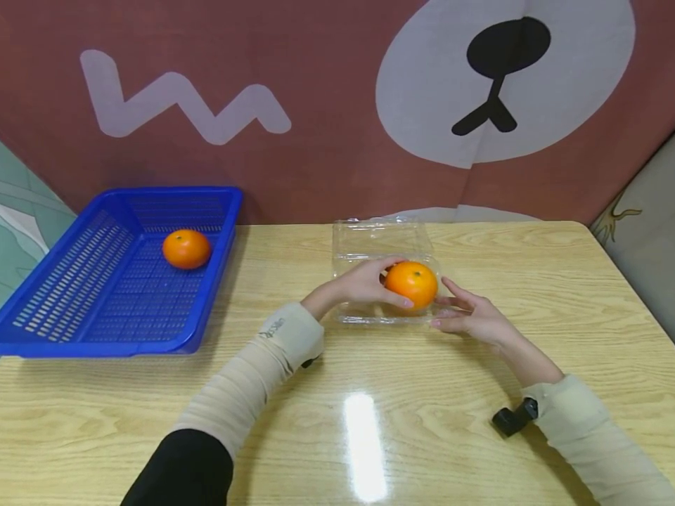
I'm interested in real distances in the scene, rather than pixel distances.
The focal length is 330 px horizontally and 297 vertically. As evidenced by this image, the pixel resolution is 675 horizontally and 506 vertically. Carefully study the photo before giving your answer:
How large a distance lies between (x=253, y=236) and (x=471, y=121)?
449mm

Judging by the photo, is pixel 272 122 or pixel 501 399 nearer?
pixel 501 399

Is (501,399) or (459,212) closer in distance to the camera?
(501,399)

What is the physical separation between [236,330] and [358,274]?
22.7 centimetres

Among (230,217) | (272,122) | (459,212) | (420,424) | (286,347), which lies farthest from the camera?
(459,212)

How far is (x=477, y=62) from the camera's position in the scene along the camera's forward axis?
427mm

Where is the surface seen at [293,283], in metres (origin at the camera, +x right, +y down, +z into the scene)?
(-0.078, 0.059, 0.585)

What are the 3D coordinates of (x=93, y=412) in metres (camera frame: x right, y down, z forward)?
(-0.324, 0.236, 0.448)

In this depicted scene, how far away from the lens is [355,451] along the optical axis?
395 millimetres

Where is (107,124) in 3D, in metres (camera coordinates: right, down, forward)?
(-0.351, -0.218, 0.515)

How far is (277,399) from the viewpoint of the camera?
44.6 cm

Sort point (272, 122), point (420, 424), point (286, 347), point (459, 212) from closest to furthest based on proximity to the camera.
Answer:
point (286, 347) → point (420, 424) → point (272, 122) → point (459, 212)

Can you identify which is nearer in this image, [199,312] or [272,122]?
[199,312]

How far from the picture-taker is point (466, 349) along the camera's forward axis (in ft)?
1.597

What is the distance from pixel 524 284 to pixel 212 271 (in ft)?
1.653

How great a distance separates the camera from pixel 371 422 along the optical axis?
41.6cm

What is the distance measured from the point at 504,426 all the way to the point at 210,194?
0.596 metres

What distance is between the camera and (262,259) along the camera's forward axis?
626 mm

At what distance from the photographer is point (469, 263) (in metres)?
0.596

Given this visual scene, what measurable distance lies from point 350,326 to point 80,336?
0.418 m

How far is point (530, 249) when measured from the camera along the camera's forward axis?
2.005ft

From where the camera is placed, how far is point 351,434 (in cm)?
40.9

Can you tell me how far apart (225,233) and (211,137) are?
165mm
